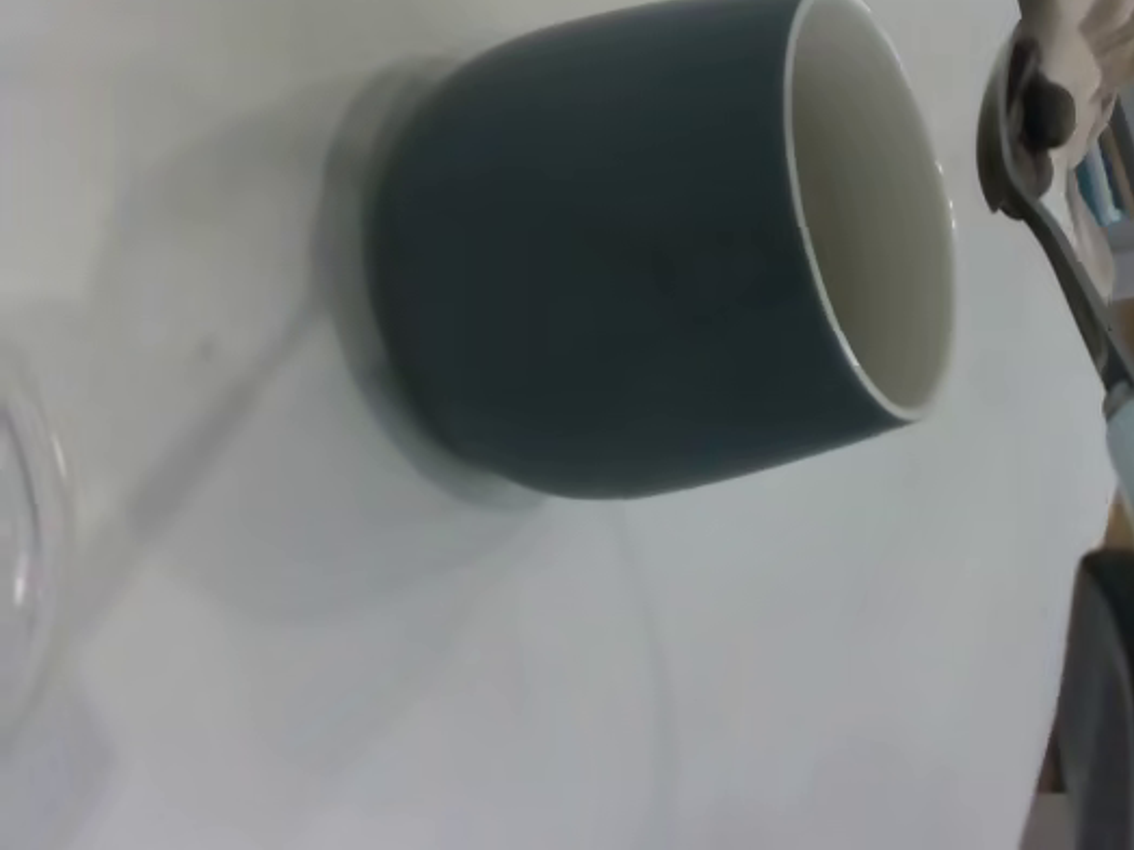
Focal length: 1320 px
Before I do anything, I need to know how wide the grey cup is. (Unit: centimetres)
11.3
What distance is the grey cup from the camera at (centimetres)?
21.1
